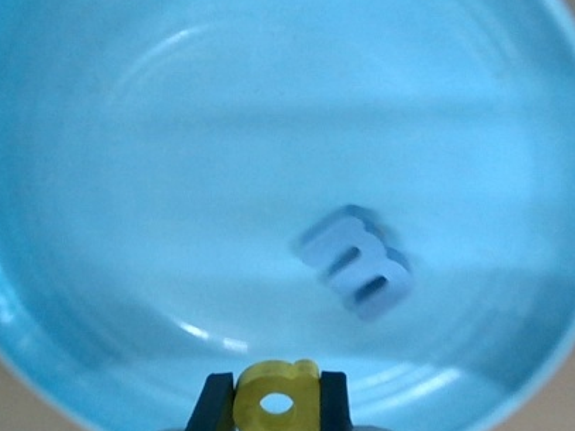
Operator: Distance from the spot at (0, 320) to the spot at (233, 311)? Answer in centimeters. Tell me briefly.
Robot: Around 8 cm, point to point.
Operator: Straight-line distance, the spot at (36, 216) to the spot at (38, 102)? Answer in centimeters. Tell me briefly.
Robot: Looks like 4 cm.
Operator: closest to cam between the spot at (57, 30) and the spot at (36, 216)? Tell me briefly.
Robot: The spot at (57, 30) is the nearer one.
Operator: The spot at (348, 177): less than 30 cm from camera?
Robot: yes
Operator: Let me know the depth of the spot at (38, 102). Answer in centimeters. Tell me briefly.
Robot: Its depth is about 16 cm.
Operator: Can you tell if the spot at (451, 284) is more than 40 cm away from the camera?
Robot: no
Operator: Depth of the spot at (0, 320) from the viewer? Answer in centimeters. Tell me briefly.
Robot: Depth: 18 cm.
